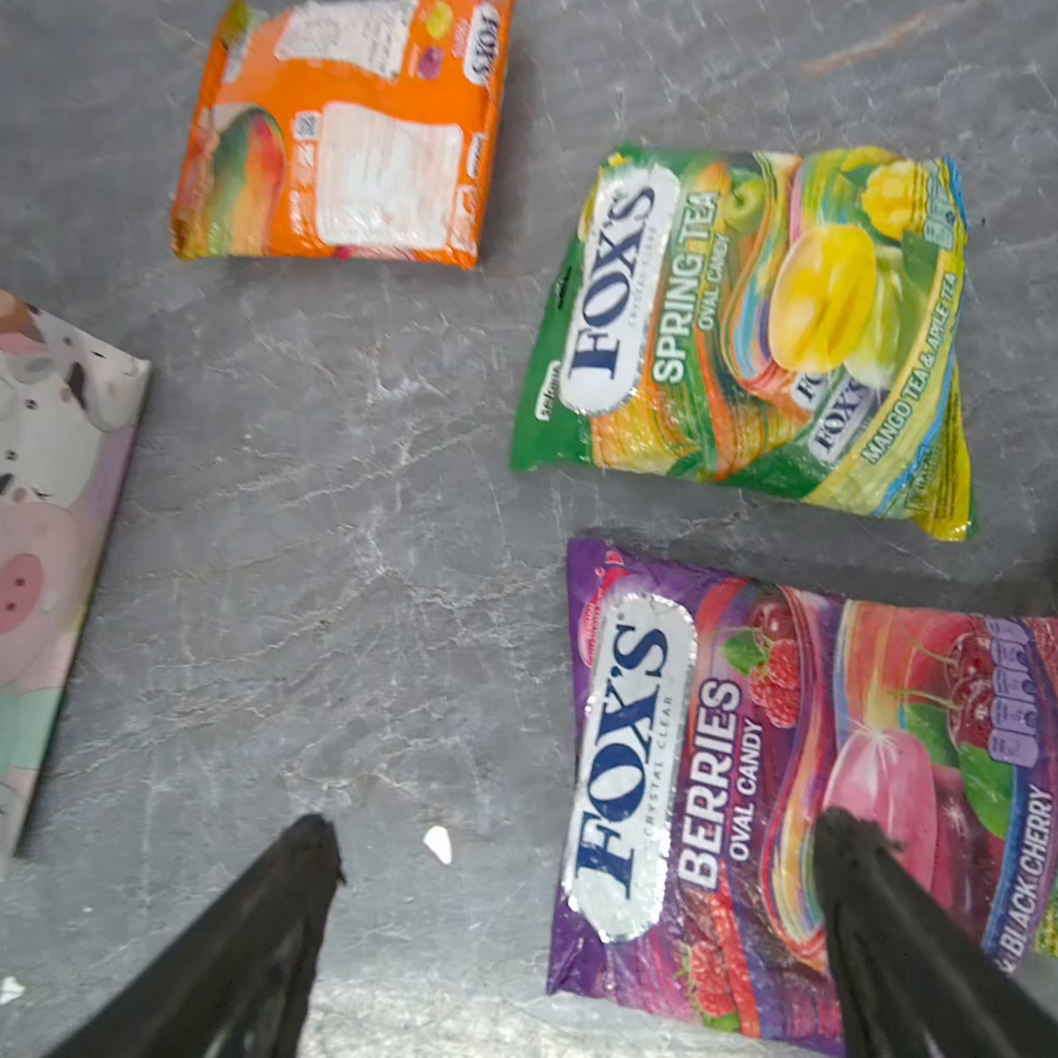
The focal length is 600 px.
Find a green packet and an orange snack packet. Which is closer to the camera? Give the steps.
Green packet: pixel (743, 346), depth ≈ 20.0 cm
Orange snack packet: pixel (344, 130), depth ≈ 26.2 cm
Depths: 20.0 < 26.2
Answer: green packet
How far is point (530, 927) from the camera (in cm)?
20.5
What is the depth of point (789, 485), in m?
0.204
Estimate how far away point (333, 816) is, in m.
0.223
